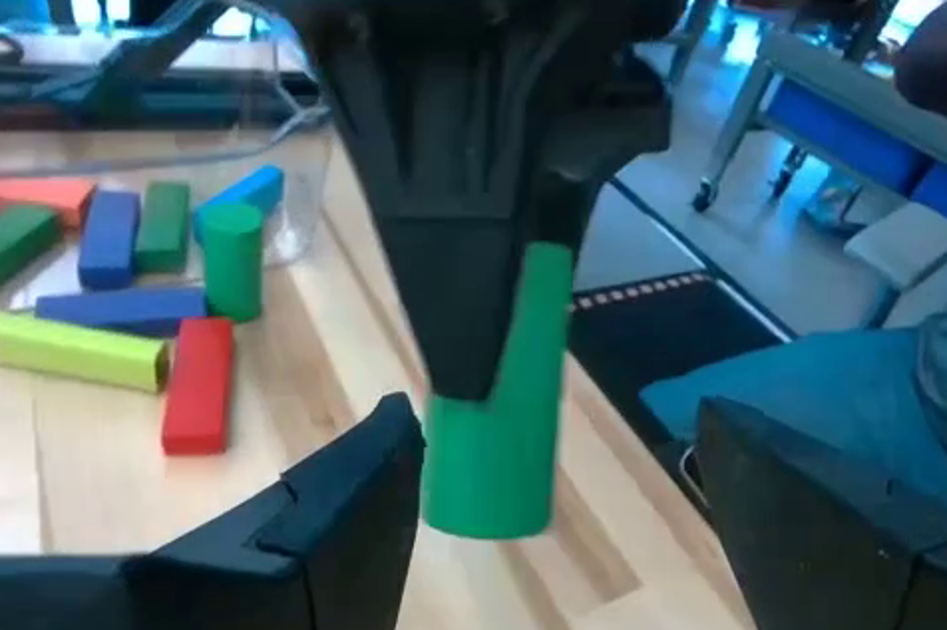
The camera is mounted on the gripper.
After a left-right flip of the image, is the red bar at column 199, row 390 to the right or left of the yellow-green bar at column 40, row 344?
left
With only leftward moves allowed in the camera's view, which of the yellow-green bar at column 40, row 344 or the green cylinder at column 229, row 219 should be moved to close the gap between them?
the green cylinder
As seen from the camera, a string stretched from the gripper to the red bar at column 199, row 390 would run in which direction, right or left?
left
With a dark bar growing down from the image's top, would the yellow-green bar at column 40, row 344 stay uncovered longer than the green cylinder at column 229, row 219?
yes
